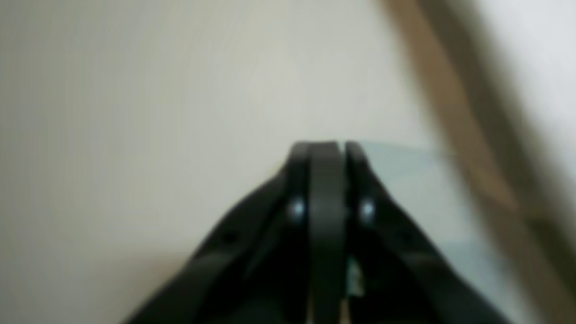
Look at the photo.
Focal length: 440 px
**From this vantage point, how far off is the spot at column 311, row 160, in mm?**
Roughly 107 millimetres.

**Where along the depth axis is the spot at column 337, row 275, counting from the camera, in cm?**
That's 9.6 centimetres.

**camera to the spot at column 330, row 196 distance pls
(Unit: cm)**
It's 9.8 centimetres away.

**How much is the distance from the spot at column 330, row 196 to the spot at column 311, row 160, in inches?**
Approximately 0.5 inches.

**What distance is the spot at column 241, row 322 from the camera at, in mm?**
The spot at column 241, row 322 sits about 80 millimetres away.

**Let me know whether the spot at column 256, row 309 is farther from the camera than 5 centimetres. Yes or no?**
Yes.

